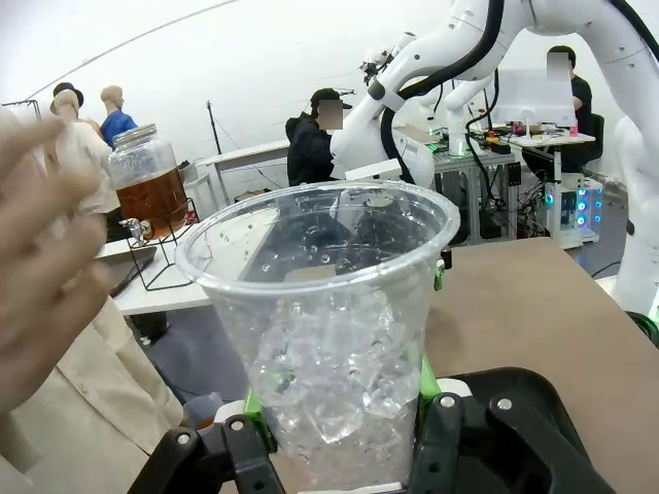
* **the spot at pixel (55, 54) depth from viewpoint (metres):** 2.82
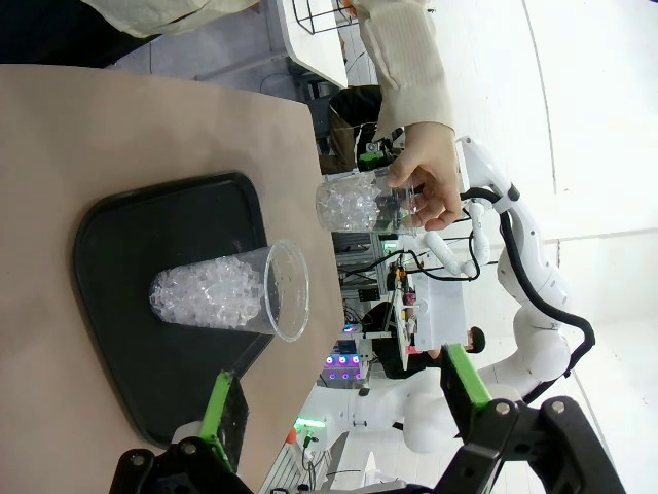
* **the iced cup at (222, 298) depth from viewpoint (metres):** 0.31
